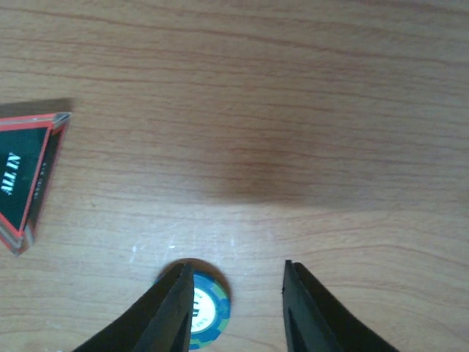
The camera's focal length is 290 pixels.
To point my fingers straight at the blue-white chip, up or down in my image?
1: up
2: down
2: down
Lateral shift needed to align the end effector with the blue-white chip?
Left 1.3 centimeters
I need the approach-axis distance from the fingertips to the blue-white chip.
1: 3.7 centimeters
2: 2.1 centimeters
2: 2.1 centimeters
